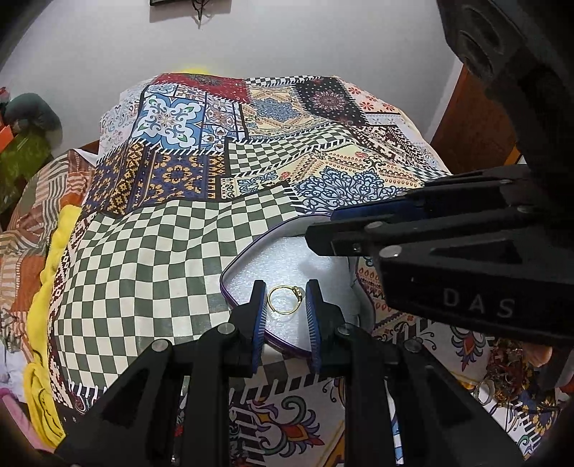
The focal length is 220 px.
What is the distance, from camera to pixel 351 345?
0.228 ft

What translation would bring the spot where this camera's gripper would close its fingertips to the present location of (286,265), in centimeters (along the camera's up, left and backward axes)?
(1.1, 0.1, -2.2)

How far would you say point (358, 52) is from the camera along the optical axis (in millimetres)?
1004

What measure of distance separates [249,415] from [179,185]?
0.26 metres

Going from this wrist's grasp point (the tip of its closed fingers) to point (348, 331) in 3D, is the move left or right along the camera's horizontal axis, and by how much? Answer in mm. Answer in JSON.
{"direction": "right", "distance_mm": 24}

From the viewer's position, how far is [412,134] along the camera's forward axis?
477 mm

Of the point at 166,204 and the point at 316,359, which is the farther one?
the point at 166,204

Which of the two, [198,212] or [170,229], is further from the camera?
[198,212]

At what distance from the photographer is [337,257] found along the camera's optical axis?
6.03 inches

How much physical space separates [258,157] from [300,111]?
25.4 centimetres

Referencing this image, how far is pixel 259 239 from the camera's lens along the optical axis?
0.15 meters

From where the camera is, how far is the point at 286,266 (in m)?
0.15

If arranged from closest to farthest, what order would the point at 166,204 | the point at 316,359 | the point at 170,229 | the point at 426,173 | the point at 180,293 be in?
the point at 316,359 < the point at 180,293 < the point at 170,229 < the point at 166,204 < the point at 426,173

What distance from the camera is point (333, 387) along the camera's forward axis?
4.75 inches

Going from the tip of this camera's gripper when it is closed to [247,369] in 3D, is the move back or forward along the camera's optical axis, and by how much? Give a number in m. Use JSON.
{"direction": "back", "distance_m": 0.064}

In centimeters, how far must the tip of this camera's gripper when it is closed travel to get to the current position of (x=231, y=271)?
3.7

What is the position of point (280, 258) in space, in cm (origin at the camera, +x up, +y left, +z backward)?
(-1.9, 0.5, -15.6)

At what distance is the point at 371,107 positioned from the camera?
0.50m

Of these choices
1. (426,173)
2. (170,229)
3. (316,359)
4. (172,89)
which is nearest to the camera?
(316,359)

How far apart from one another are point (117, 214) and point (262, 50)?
1.19 metres

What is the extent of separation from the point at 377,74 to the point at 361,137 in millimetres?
1344

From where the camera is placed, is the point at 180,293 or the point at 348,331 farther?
the point at 180,293

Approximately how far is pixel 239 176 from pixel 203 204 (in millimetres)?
76

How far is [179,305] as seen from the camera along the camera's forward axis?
5.61 inches

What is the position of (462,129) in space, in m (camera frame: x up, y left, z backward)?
(0.869, -1.497, -1.289)

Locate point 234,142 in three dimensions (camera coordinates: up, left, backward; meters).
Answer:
(0.150, 0.090, -0.345)

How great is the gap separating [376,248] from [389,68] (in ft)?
5.62
